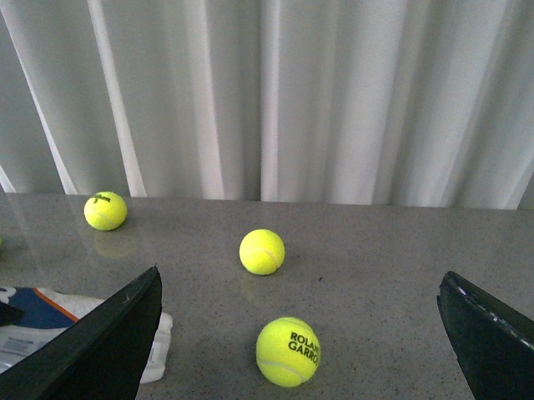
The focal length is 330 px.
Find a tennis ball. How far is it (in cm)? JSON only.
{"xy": [288, 349], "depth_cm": 33.1}
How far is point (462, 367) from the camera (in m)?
0.089
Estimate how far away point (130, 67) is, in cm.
56.8
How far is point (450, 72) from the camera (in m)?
0.569
